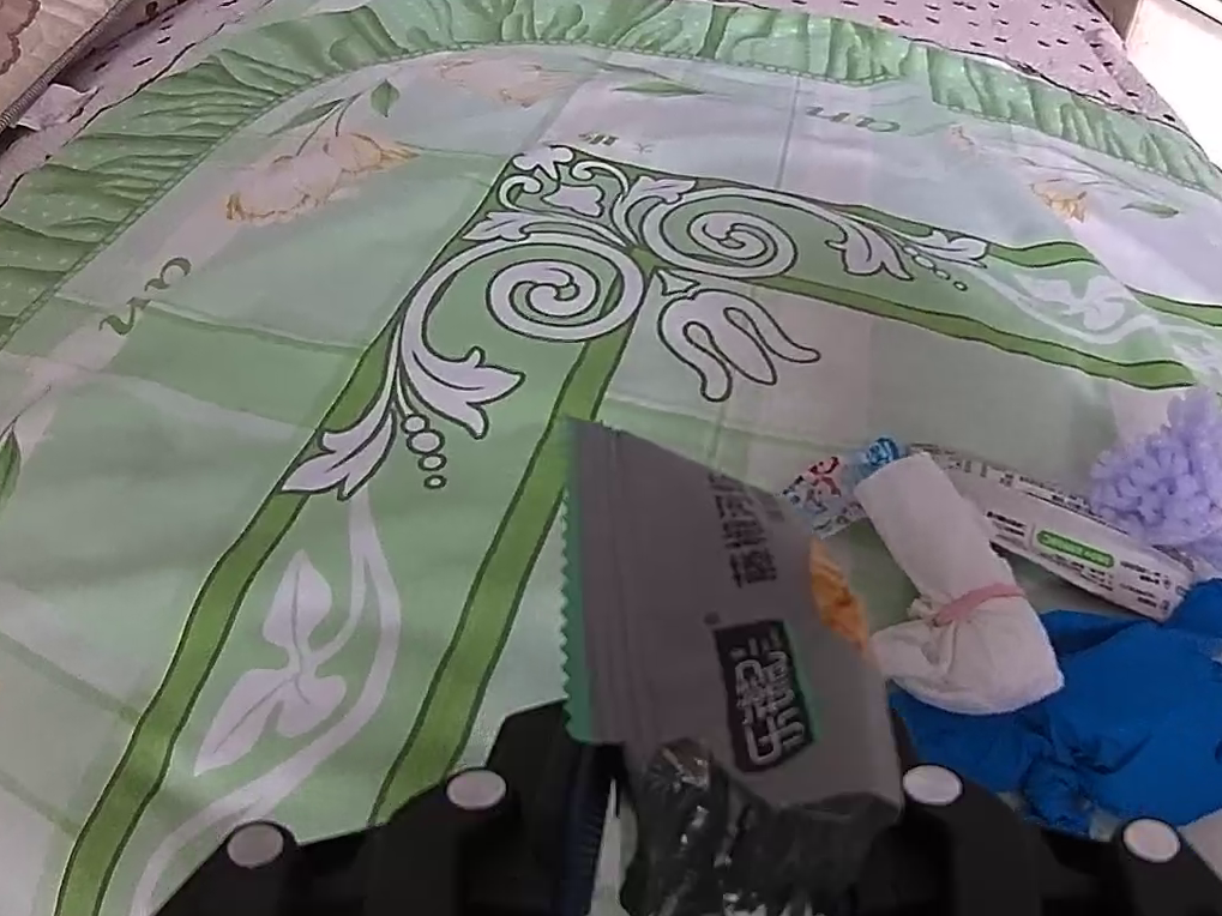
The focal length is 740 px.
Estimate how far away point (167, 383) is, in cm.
24.8
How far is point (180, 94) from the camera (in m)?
0.410
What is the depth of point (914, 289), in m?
0.341
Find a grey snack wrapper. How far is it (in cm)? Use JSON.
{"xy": [746, 715], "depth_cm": 7.7}
